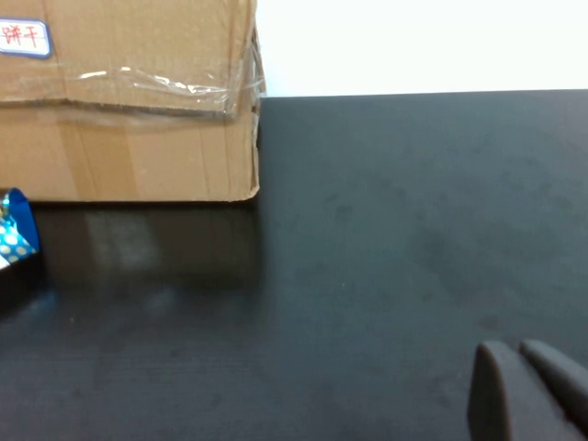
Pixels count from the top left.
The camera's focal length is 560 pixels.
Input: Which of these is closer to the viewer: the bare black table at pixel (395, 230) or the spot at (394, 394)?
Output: The spot at (394, 394).
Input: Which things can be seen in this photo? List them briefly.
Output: Cardboard box, shiny blue item, dark table, gripper fingers
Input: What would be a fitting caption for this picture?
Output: Taped cardboard box on a dark table
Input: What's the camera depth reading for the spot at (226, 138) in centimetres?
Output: About 42.3 cm.
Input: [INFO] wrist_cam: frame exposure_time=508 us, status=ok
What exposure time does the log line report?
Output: The log line reports an exposure time of 508 us.
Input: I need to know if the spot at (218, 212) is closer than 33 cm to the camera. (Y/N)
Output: N.
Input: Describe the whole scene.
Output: A taped cardboard box with a white and blue label stands at the upper left of a dark table, with a shiny blue patterned item partly in view at the left edge. Dark gripper fingers reach in at the lower right, and most of the table is empty. The background behind the table is plain white.
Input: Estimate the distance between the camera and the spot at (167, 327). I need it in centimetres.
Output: About 35.8 cm.
